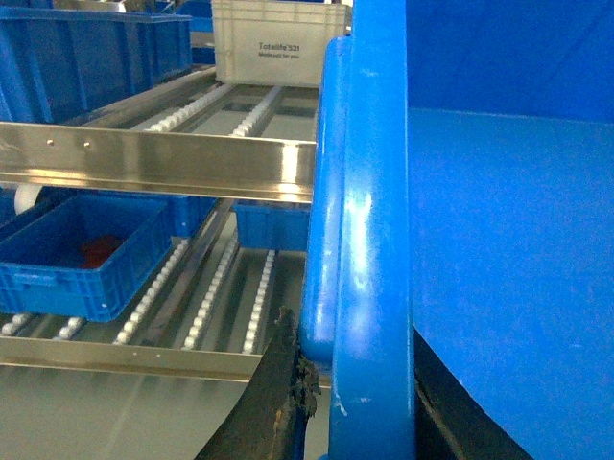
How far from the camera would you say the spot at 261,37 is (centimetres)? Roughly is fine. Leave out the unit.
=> 119
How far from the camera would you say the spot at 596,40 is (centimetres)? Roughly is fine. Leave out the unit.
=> 22
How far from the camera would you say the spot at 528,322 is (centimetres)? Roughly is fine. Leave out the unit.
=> 24
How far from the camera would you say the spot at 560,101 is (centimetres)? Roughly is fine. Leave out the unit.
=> 28
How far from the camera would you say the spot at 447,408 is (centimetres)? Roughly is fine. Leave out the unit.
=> 7
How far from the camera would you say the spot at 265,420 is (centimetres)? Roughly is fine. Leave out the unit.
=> 7
